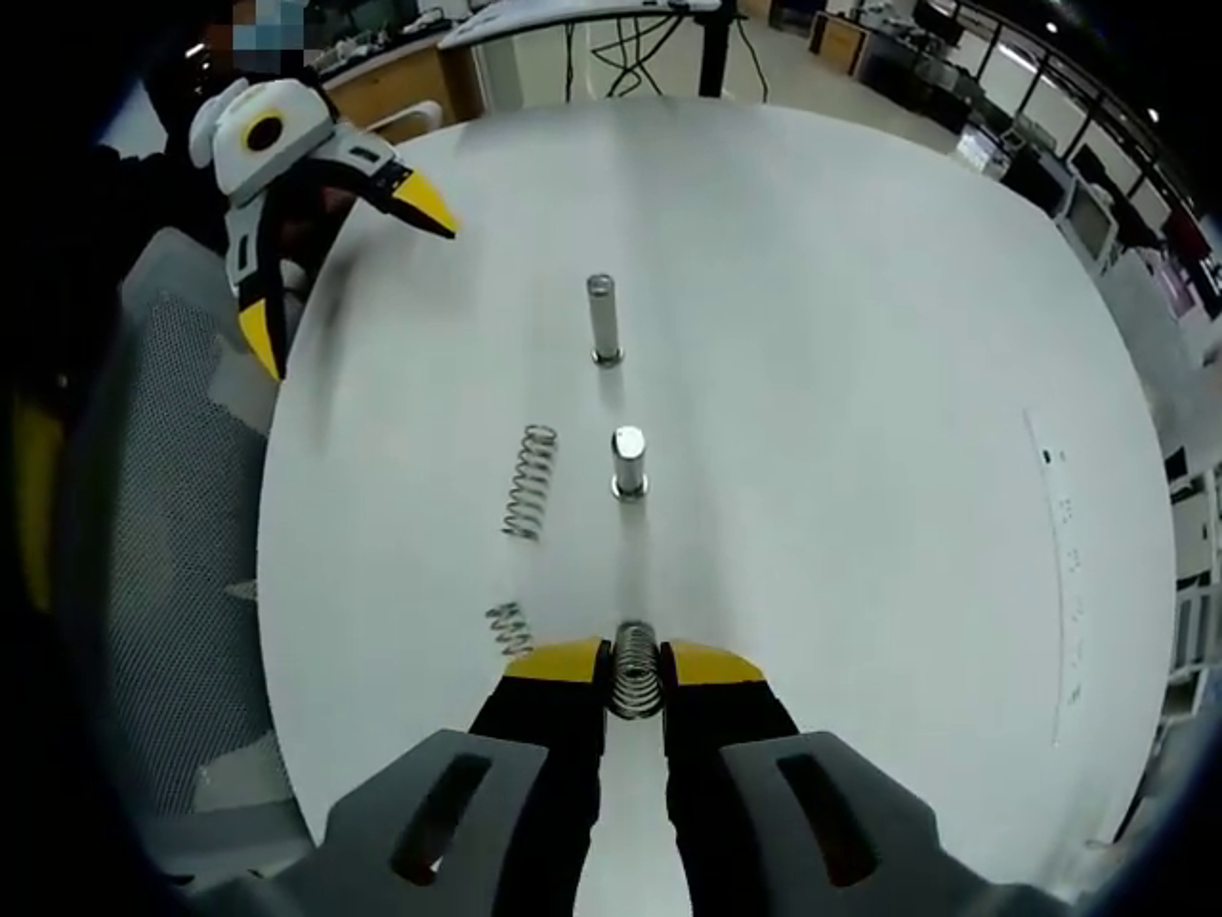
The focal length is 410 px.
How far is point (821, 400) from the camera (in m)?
0.203
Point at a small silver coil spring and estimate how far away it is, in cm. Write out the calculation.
Pixel: (537, 457)
Edge pixels: (519, 538), (541, 427)
Size in pixels = √((541 − 519)² + (538 − 427)²) = 113 px
Actual size ≈ 5.5 cm
Depth = focal length × actual size ÷ size in pixels = 410 × 5.5 ÷ 113 = 20.0 cm
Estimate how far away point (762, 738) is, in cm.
6.0
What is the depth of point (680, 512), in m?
0.185
